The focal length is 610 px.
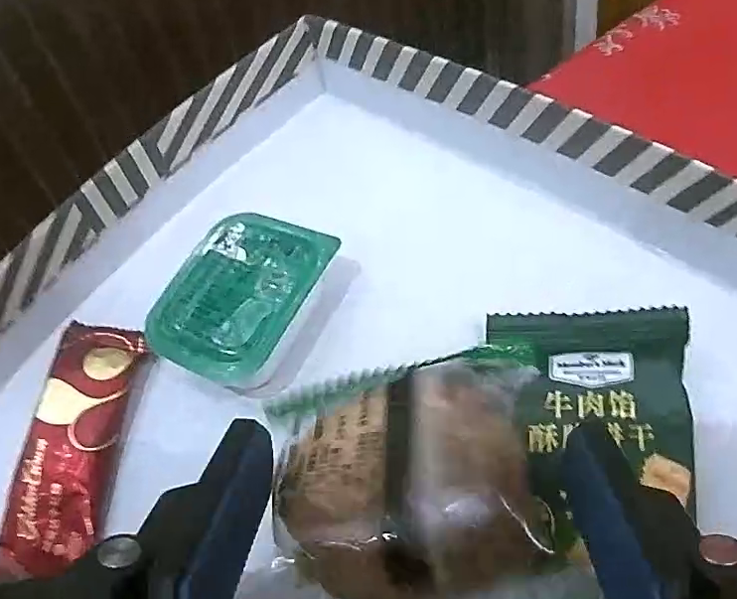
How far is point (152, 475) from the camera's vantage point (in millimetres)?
159

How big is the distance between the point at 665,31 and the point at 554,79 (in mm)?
72

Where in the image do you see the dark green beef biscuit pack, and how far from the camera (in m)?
(608, 384), 0.138 m

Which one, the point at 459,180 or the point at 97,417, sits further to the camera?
the point at 459,180

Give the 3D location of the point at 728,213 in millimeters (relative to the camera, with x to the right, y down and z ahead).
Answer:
(96, -22, 142)

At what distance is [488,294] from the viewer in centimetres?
17.1

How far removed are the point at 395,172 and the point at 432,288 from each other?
5.0 centimetres

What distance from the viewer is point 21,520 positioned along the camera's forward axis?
0.486ft

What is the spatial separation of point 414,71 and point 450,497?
141 mm

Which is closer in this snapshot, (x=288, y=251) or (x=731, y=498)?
(x=731, y=498)

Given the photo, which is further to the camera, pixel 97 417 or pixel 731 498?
pixel 97 417

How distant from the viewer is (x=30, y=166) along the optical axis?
1.048ft

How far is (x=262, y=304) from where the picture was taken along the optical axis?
0.163 meters

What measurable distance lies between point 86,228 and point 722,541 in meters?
0.191

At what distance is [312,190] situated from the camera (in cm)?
20.7

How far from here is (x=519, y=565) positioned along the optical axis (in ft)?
0.355

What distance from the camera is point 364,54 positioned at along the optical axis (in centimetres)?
20.4

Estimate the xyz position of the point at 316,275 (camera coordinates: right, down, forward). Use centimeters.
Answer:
(-1.4, -0.6, 16.5)
